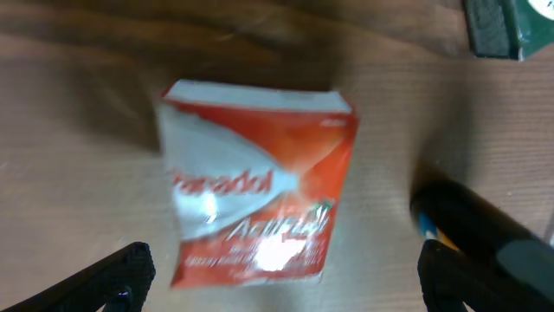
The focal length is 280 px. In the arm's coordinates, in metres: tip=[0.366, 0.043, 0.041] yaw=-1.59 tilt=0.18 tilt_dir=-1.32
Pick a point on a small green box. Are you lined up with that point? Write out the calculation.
Small green box: pixel (511, 24)
Going straight down, the gripper lands at: (269, 223)
Error right in the picture ≈ 0.103 m
Error up in the picture ≈ 0.074 m
Picture right, in the arm's axes = (cos(yaw), sin(yaw)) = (cos(-1.59), sin(-1.59)) = (-0.019, -1.000)
Picture up, in the arm's axes = (-sin(yaw), cos(yaw)) = (1.000, -0.019)
Move = error right × picture right + error up × picture up = 0.103 × (-0.019, -1.000) + 0.074 × (1.000, -0.019) = (0.072, -0.104) m
New position = tip + move = (0.366, 0.043) + (0.072, -0.104) = (0.438, -0.061) m
Length of the move = √(0.072² + (-0.104)²) = 0.126 m
Lined up (within 0.02 m)? 0.126 ≥ 0.02, so no
